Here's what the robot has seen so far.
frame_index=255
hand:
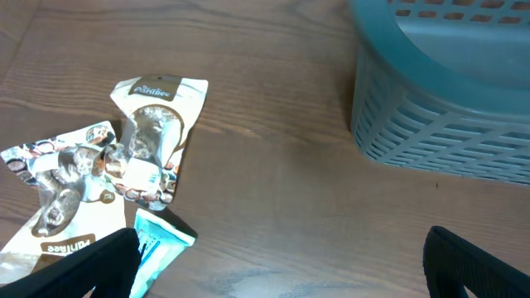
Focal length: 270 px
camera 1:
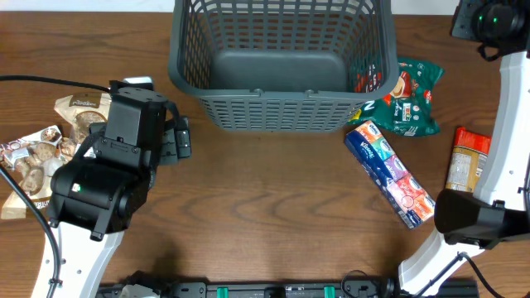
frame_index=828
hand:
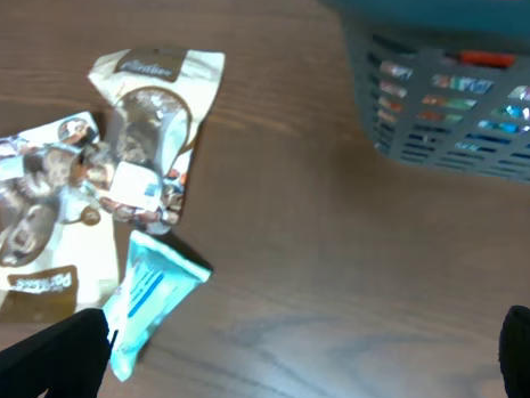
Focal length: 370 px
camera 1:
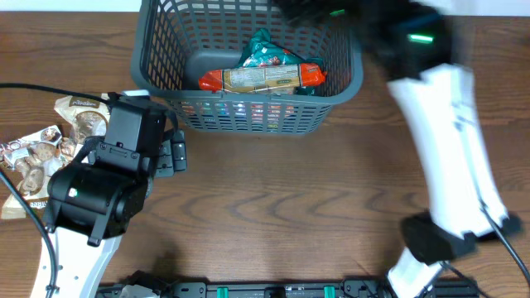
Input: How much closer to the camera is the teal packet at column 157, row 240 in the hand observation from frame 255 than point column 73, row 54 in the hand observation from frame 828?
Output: 5.4 inches.
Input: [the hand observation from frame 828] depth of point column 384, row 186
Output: 14.7 inches.
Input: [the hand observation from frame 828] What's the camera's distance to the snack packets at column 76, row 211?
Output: 16.8 inches.
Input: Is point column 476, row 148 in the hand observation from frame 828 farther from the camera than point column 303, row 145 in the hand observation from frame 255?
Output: No.
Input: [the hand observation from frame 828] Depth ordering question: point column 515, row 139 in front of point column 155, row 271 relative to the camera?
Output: Yes.
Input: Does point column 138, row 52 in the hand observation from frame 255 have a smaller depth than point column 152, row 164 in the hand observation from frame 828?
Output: No.
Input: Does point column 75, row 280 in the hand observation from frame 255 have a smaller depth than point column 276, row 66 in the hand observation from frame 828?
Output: Yes.
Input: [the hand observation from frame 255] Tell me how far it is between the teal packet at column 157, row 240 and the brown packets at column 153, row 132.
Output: 6.2 inches.
